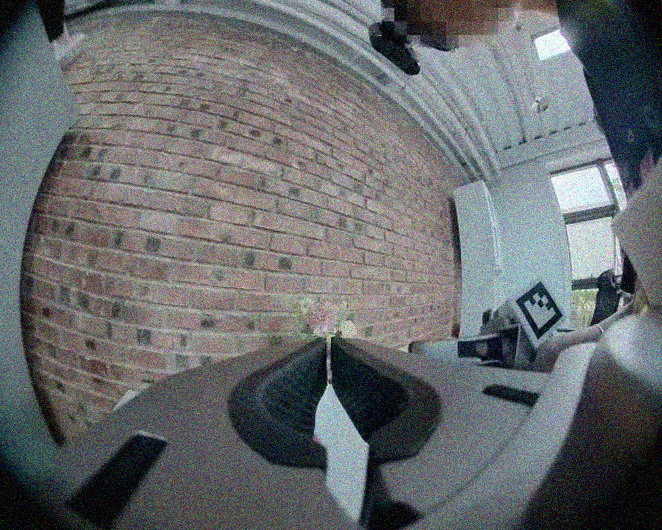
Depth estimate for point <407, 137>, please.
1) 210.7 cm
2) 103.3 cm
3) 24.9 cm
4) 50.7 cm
2)
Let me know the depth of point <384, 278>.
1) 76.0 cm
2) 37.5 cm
1)
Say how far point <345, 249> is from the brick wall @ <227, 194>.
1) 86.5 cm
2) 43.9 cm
2)
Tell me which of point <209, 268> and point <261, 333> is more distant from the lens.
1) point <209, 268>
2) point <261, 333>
2)
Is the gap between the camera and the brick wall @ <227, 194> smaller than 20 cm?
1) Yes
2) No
2)
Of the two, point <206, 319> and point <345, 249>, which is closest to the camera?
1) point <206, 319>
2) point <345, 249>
1)
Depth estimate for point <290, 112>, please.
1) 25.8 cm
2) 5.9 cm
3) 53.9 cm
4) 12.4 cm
3)
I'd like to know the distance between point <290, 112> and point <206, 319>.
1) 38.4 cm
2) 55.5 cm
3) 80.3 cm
3)
